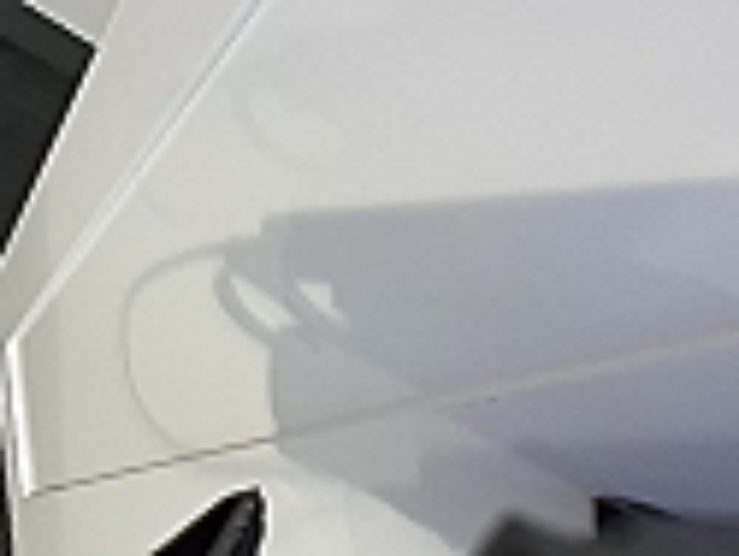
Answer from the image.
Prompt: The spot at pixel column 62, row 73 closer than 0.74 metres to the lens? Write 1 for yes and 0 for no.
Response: 0

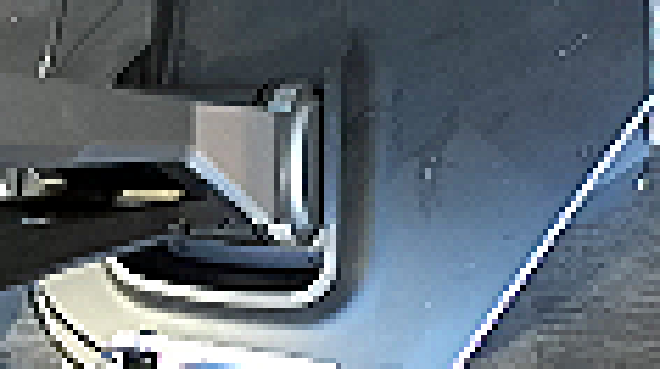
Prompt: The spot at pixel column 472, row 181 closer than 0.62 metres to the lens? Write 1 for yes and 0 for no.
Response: 1

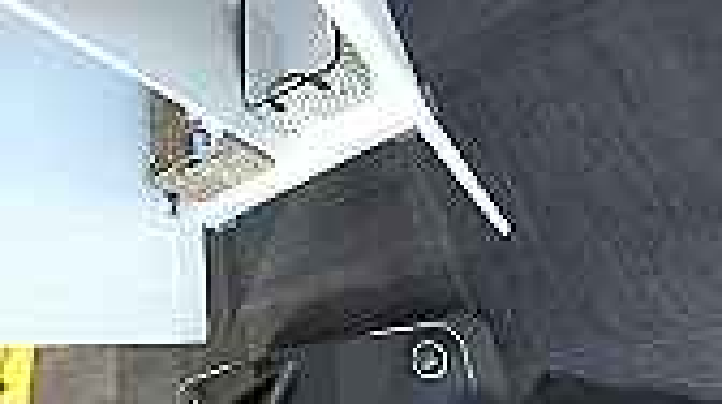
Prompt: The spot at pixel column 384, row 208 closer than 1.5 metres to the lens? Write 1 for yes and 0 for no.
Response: 1

